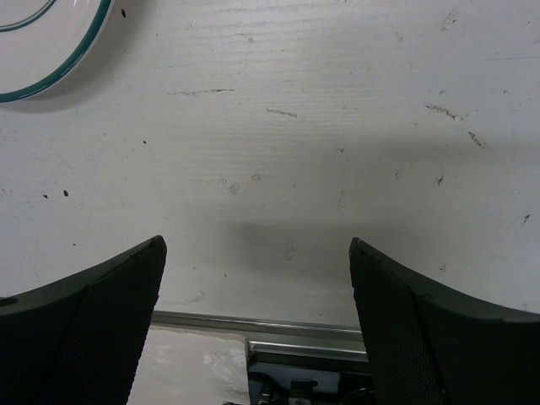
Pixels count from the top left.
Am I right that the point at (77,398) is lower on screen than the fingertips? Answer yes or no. yes
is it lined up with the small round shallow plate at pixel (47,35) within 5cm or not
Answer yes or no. no
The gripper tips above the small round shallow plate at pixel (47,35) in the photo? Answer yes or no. no
